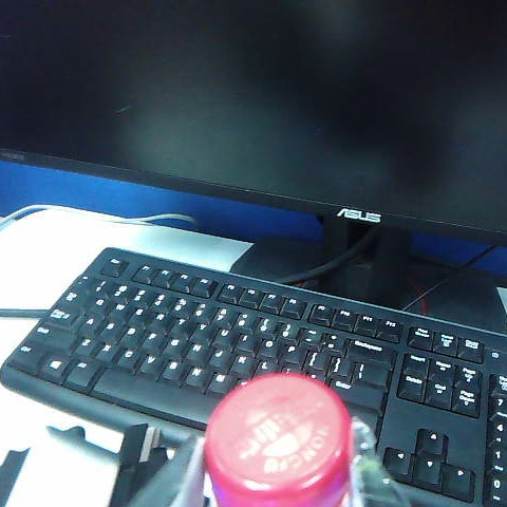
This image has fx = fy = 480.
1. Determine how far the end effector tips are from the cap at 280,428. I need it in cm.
0.3 centimeters
